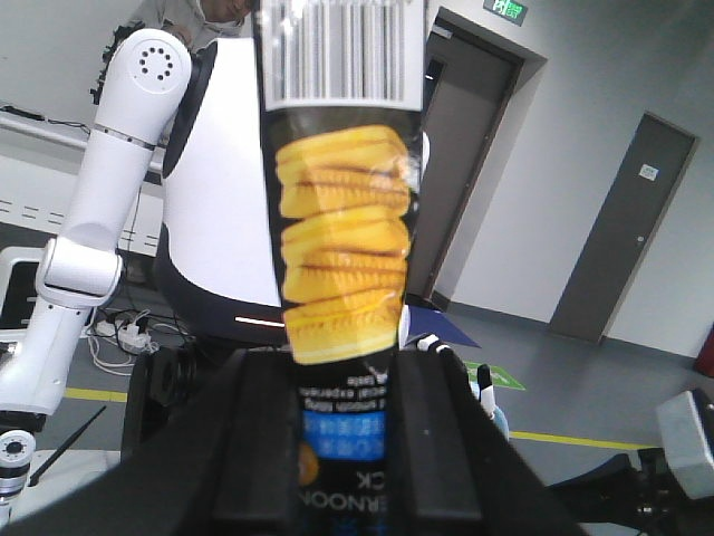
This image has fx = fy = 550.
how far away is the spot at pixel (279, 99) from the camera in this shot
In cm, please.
Depth: 8.7 centimetres.

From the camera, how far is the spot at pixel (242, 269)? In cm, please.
74.8 centimetres.

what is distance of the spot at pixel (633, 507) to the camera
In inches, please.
About 14.1 inches.

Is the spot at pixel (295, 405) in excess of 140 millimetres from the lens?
no

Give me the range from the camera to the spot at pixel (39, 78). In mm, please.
The camera is 2915 millimetres from the spot at pixel (39, 78).

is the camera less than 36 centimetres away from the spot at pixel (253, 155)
no

